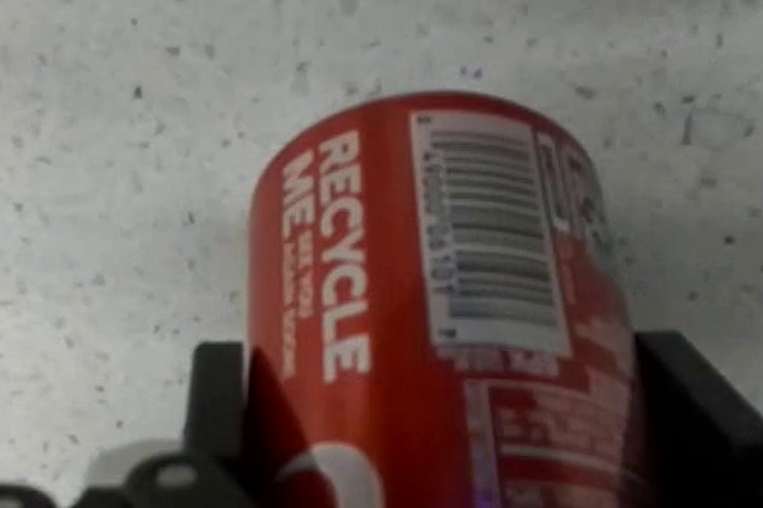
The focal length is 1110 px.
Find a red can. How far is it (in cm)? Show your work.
Location: (444, 350)
Edge pixels: (254, 418), (633, 346)
Size in the image = √((633 - 254)² + (418 - 346)²) = 386 px
Real size ≈ 5.2 cm
Distance from the camera = focal length · real size / size in the image = 1110 · 5.2 / 386 = 15.0 cm
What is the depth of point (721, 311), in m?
0.225
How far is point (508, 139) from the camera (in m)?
0.158
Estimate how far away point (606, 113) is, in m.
0.201
